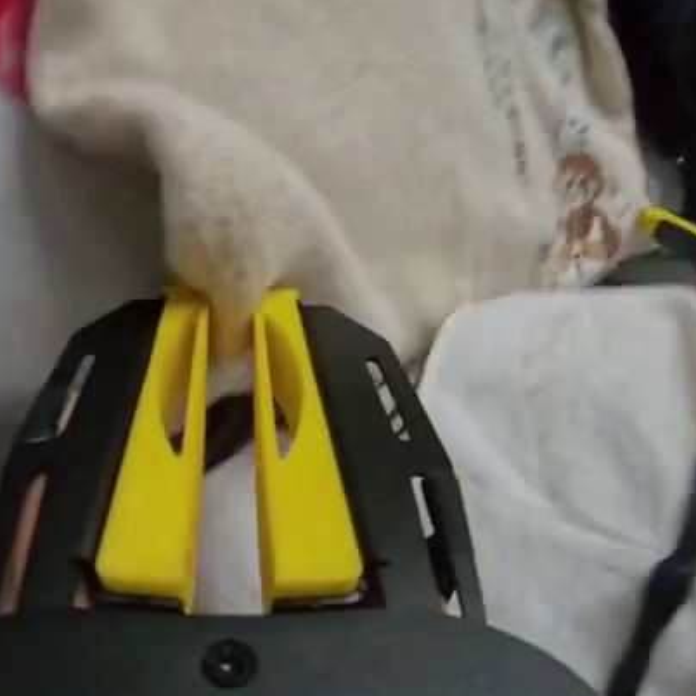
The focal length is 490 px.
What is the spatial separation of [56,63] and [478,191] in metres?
0.262

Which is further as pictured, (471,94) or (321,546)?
(471,94)

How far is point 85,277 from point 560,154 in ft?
1.232

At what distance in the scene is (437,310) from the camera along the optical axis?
307mm

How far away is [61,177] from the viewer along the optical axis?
0.158m

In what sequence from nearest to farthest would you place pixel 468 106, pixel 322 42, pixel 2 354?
pixel 2 354, pixel 322 42, pixel 468 106

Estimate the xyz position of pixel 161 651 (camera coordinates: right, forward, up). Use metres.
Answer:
(-0.020, 0.049, -0.036)

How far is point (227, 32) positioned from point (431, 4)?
5.96 inches

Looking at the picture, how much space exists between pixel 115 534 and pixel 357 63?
0.249m

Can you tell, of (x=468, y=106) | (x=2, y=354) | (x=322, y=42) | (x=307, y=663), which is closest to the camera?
(x=307, y=663)

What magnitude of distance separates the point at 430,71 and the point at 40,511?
0.297 meters

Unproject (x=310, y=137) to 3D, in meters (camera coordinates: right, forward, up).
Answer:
(-0.016, 0.223, 0.102)

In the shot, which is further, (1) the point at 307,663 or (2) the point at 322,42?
(2) the point at 322,42

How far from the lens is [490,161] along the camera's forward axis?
1.040 ft

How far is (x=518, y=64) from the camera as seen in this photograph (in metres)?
0.323

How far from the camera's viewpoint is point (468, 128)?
0.297m

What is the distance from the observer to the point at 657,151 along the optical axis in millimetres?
664

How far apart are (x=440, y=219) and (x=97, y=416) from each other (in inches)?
10.09

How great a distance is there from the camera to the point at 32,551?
0.058m

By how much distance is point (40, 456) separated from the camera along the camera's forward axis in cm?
6.9

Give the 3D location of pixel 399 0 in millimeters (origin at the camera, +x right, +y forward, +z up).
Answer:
(39, 242, 200)

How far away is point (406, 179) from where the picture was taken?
0.884ft

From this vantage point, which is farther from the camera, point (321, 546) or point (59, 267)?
point (59, 267)
